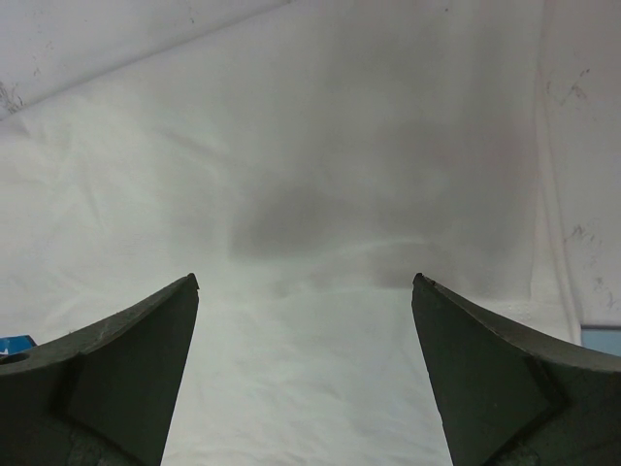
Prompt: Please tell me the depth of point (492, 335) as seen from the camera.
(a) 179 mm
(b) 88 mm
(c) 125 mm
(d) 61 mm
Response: b

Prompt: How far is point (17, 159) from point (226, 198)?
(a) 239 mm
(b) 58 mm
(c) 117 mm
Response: c

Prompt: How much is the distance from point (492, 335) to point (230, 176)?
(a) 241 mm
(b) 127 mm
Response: b

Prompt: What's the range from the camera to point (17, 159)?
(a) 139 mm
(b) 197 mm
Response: b

